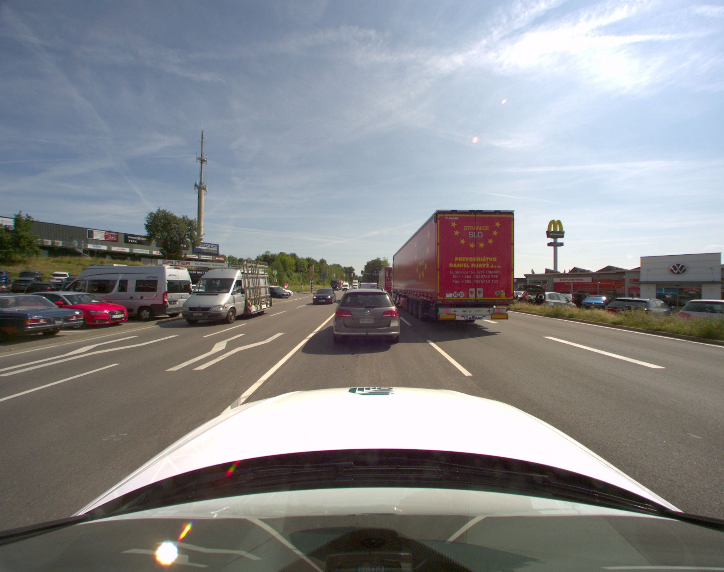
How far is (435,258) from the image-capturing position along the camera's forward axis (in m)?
9.00

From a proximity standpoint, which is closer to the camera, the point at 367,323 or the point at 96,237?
the point at 367,323

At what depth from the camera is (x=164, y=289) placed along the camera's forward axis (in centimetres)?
1305

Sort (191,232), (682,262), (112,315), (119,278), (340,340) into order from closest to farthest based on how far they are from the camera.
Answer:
(340,340) → (112,315) → (119,278) → (682,262) → (191,232)

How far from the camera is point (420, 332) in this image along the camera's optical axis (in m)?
8.97

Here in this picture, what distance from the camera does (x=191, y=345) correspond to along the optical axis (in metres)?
7.56

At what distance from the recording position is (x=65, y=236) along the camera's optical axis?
5663cm

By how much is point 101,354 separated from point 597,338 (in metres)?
13.1

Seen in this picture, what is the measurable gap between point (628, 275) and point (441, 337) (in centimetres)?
2914

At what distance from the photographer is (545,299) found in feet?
56.4

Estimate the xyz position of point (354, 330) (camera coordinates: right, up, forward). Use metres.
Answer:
(-0.31, -1.07, 6.41)

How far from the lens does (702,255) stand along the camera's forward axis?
2201cm

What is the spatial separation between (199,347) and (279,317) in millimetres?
6719

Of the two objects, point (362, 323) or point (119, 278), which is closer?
point (362, 323)

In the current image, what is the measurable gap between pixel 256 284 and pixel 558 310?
15156mm

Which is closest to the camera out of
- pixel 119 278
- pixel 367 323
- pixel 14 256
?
pixel 367 323

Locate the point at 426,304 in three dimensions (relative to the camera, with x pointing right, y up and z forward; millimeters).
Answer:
(2454, -842, 11272)

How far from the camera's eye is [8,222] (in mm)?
50692

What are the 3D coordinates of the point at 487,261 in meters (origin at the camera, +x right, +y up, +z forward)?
(3.96, 0.74, 8.87)

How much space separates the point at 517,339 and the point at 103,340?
41.1 feet

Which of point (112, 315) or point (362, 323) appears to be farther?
point (112, 315)

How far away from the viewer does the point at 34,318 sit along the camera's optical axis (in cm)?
809

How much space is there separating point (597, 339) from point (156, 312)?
57.3 ft
